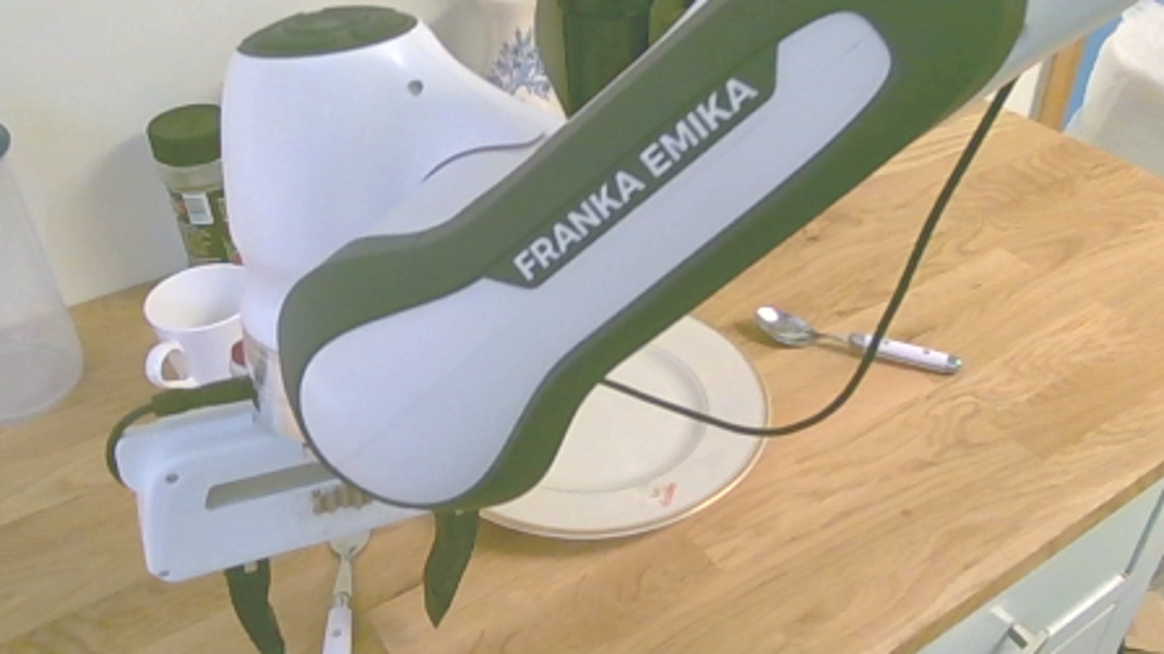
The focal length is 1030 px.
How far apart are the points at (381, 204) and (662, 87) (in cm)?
16.9
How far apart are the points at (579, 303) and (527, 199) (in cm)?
3.3
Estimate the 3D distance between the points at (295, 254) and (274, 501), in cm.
14.2
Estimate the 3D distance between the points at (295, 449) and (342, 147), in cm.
15.9
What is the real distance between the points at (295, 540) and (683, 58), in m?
0.341
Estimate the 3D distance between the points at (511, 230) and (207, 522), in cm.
27.0
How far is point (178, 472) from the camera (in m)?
0.450
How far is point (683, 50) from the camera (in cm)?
26.1
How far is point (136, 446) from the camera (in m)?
0.451
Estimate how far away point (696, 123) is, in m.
0.263
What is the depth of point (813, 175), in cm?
26.5
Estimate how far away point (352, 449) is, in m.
0.318
